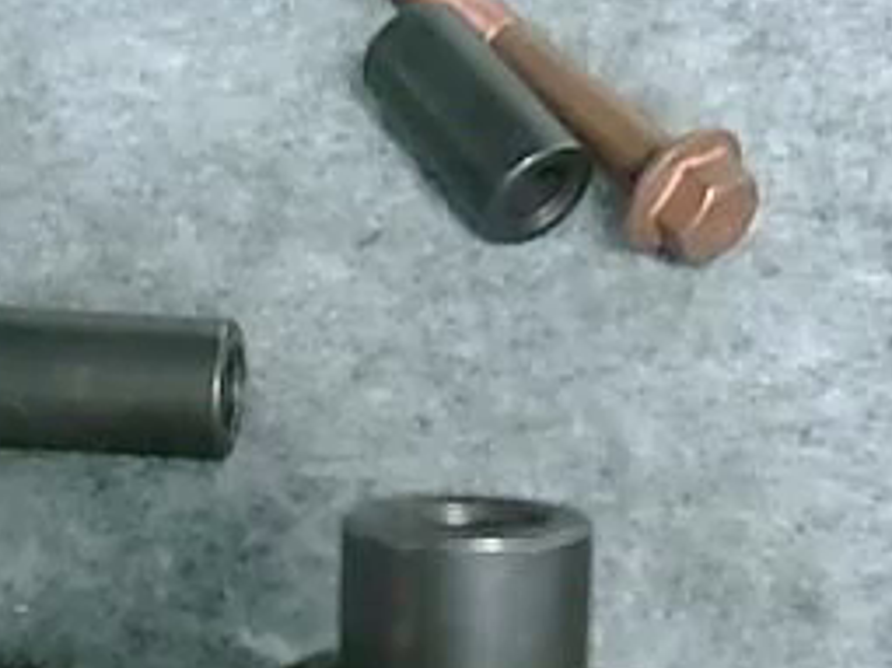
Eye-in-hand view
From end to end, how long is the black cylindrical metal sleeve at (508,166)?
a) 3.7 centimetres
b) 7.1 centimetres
a)
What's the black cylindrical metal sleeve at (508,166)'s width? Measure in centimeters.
1.8 centimetres
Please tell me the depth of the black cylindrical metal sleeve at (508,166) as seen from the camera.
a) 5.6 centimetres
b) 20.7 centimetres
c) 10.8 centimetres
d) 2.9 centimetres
b)
